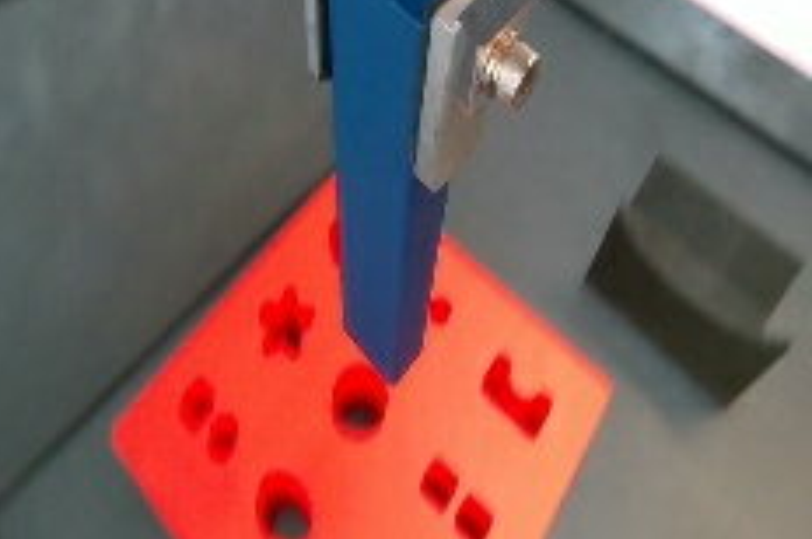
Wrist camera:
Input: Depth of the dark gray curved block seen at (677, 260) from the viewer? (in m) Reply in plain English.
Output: 0.450 m, roughly.
